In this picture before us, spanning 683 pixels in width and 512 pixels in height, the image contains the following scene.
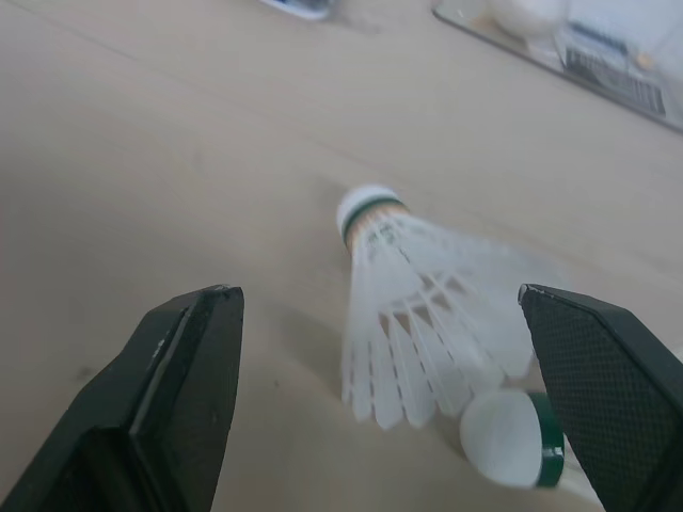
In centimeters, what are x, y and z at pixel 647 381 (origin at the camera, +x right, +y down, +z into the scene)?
(4.5, 1.9, 6.1)

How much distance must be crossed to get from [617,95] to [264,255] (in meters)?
0.41

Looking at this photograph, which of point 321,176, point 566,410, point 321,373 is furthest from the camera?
point 321,176

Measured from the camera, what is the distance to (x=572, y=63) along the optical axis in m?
0.41

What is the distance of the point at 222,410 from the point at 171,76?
190 millimetres

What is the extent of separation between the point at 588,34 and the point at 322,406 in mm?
530

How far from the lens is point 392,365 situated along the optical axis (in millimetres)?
137

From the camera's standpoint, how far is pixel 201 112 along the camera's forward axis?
0.20 metres

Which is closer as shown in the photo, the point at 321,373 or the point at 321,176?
the point at 321,373

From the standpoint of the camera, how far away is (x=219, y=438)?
77 mm

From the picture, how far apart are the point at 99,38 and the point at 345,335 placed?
202 millimetres

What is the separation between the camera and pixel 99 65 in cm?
20.2

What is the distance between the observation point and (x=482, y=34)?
1.253 feet

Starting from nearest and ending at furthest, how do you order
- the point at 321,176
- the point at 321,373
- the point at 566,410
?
the point at 566,410, the point at 321,373, the point at 321,176

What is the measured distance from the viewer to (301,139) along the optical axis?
208mm

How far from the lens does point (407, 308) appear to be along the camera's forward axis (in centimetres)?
14.9

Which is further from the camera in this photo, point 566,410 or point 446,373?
point 446,373

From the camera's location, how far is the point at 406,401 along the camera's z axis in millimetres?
131

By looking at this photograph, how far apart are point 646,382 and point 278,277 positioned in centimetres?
11.4

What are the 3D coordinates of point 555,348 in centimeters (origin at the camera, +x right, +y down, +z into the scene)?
(4.4, 1.9, 8.7)

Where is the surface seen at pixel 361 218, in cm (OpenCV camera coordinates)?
(0.6, -1.4, 15.4)

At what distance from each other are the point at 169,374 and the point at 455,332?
107mm

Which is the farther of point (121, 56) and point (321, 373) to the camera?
point (121, 56)
